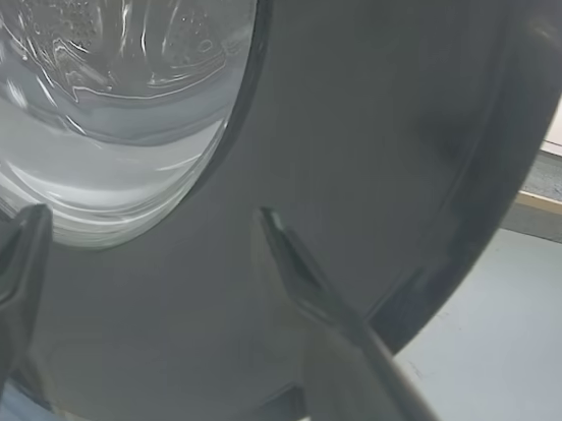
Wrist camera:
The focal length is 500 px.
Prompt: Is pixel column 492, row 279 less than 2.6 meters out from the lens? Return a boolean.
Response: True

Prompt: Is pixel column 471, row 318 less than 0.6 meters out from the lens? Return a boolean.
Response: False

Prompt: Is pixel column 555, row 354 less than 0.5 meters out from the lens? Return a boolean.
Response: False

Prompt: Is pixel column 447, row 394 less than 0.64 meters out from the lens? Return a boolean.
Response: False

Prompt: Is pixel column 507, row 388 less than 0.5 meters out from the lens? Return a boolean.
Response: False

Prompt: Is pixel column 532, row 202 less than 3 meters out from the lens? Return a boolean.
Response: True

